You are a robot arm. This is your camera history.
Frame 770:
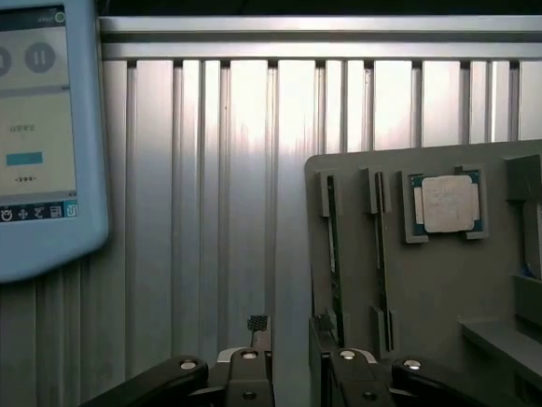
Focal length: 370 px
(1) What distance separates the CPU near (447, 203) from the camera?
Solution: 0.281 meters
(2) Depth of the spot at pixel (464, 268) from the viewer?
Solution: 0.293 meters
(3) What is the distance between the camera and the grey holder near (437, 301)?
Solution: 0.294 meters
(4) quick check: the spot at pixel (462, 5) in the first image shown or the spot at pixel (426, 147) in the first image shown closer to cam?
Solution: the spot at pixel (426, 147) in the first image shown
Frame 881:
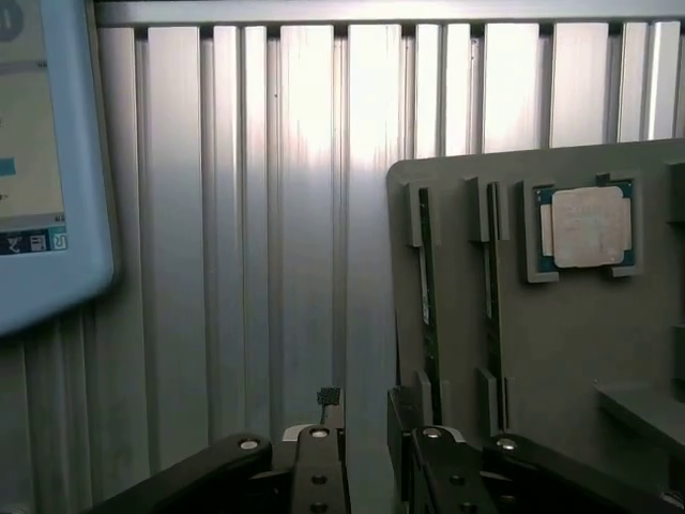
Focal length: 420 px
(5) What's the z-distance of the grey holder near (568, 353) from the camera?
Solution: 0.246 meters
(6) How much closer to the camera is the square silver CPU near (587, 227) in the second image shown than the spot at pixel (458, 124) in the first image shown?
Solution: 0.074 meters
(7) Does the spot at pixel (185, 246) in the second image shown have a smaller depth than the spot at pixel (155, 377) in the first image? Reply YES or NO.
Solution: NO
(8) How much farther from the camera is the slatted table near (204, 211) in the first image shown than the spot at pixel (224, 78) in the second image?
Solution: 0.056 meters
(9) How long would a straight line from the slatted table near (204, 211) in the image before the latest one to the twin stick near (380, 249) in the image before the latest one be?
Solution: 0.144 meters
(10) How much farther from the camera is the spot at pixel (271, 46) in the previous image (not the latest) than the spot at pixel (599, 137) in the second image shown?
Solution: 0.062 meters
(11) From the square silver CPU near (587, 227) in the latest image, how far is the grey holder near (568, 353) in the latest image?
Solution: 0.075 meters
